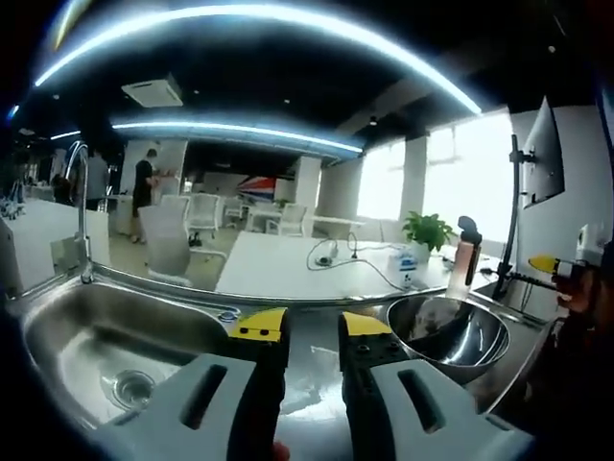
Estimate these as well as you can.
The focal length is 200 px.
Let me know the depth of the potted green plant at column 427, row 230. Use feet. 3.8
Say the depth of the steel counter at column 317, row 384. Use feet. 0.6
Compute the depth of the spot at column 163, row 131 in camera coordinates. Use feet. 10.2
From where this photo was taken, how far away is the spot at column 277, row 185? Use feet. 18.3
